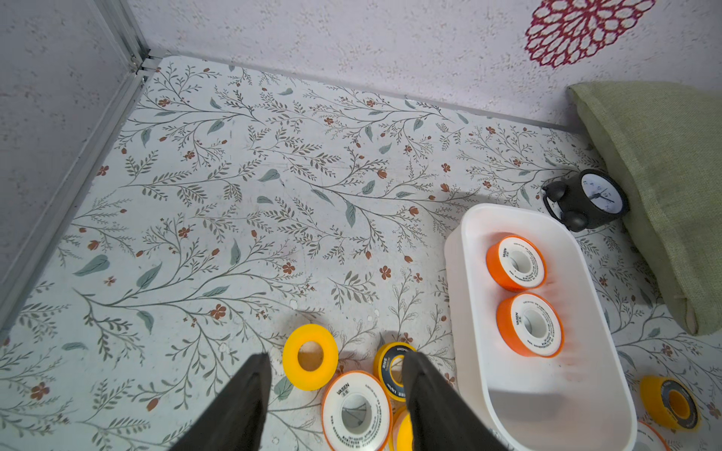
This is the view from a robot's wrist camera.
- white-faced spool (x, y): (x=357, y=409)
